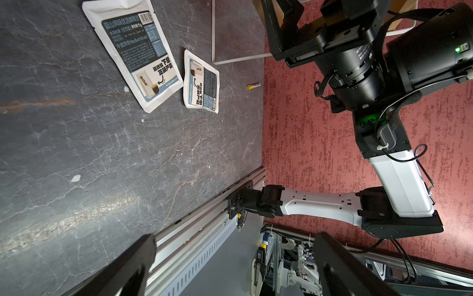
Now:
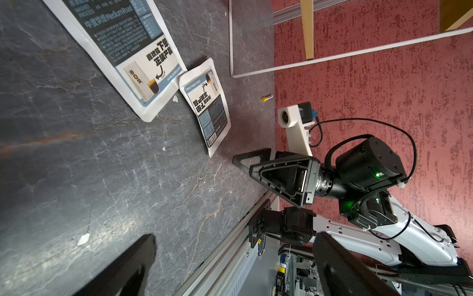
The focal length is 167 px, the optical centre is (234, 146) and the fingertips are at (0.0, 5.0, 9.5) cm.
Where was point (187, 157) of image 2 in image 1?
[164, 130]
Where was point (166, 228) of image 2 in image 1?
[144, 185]
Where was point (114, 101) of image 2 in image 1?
[99, 77]
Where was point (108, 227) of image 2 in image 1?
[94, 174]
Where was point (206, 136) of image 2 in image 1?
[184, 114]
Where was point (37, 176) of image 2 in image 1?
[41, 127]
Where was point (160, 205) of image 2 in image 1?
[139, 165]
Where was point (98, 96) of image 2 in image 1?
[86, 73]
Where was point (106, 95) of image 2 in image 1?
[92, 72]
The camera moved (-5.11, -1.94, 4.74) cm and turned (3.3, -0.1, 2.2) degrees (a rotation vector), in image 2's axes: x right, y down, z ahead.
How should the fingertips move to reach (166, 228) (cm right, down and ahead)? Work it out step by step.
Same point in image 1: (144, 185)
Lens distortion: small
Corrected for the turn = (144, 185) rotated by (-3.3, 0.1, -2.2) degrees = (145, 199)
Disparity in y = 199 − 228 = -29 px
Pixels from centre = 199 − 146 = 53 px
Depth = (focal length × move down − pixels from centre × move ahead) ÷ disparity = (167 × (-1.94) − 53 × 4.74) ÷ (-29) = (-323.98 − 251.22) ÷ (-29) = -575.2 ÷ (-29) = 19.8 cm
Right of the camera ≈ -8.1 cm
Down from the camera ≈ 9.1 cm
Offset = (right, down, depth) − fingertips = (-8.1, 9.1, 19.8) − (0.0, 5.0, 9.5) = (-8.1, 4.1, 10.3) cm
Between the fingers? no
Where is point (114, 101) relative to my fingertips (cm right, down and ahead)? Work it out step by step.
Same point in image 1: (99, 77)
Lens distortion: small
Corrected for the turn = (99, 77) rotated by (-3.3, 0.1, -2.2) degrees = (100, 93)
Disparity in x = 100 − 114 = -14 px
Pixels from centre = 100 − 234 = -134 px
Depth = (focal length × move right − pixels from centre × move ahead) ÷ disparity = (167 × (-5.11) − (-134) × 4.74) ÷ (-14) = (-853.37 − (-635.16)) ÷ (-14) = -218.21 ÷ (-14) = 15.6 cm
Right of the camera ≈ -11.3 cm
Down from the camera ≈ -4.0 cm
Offset = (right, down, depth) − fingertips = (-11.3, -4.0, 15.6) − (0.0, 5.0, 9.5) = (-11.3, -9.0, 6.1) cm
Between the fingers? no
